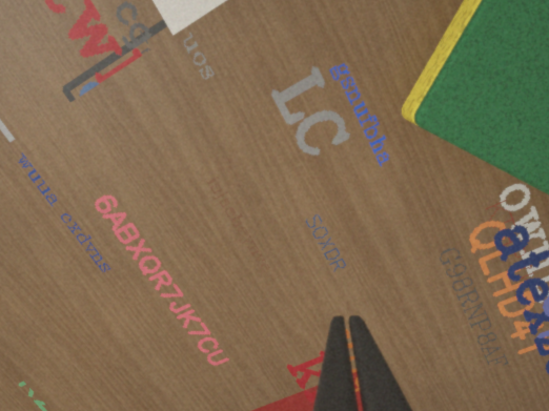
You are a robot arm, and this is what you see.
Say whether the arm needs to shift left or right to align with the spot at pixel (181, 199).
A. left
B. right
A
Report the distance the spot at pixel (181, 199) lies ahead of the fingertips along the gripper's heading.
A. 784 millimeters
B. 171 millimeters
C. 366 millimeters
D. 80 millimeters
D
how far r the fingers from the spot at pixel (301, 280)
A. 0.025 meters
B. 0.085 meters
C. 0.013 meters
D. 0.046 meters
B
